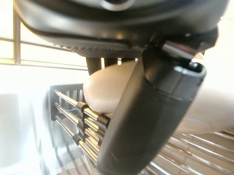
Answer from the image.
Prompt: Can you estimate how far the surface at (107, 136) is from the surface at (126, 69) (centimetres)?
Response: 5.6 cm

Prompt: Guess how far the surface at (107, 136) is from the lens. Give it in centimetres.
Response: 8.5 cm

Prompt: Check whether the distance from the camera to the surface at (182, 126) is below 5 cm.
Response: no

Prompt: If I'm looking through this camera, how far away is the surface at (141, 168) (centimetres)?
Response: 8.4 cm

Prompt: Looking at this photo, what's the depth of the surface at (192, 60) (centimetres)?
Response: 6.3 cm

